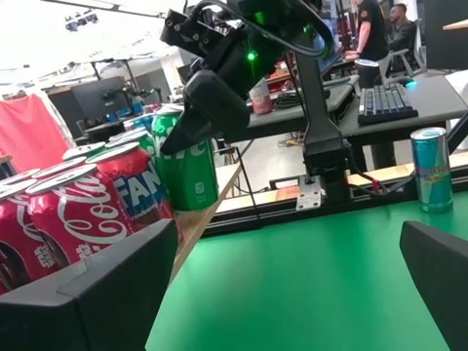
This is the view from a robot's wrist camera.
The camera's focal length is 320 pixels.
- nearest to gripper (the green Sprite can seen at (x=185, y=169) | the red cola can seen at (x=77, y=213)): the red cola can
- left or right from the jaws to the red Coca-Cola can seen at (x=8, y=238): left
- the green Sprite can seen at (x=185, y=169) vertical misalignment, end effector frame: down by 5.7 cm
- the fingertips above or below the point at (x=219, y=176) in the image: below
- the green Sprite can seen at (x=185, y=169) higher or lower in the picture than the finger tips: higher
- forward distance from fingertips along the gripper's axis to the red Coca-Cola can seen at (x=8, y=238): 12.4 cm
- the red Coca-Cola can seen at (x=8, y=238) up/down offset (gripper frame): down by 7.7 cm
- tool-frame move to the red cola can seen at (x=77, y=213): left by 14.8 cm, down by 4.9 cm, forward by 11.4 cm
